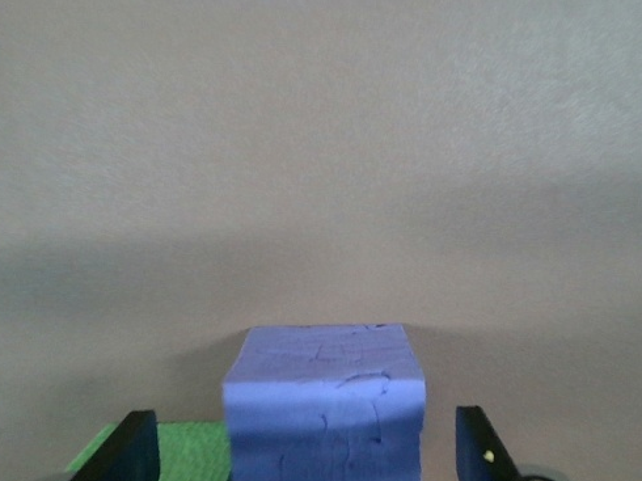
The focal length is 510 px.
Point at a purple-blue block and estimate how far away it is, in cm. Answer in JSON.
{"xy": [322, 401], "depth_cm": 14.8}
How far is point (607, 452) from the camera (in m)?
0.22
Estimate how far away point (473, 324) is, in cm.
21.2
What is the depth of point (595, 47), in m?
0.20
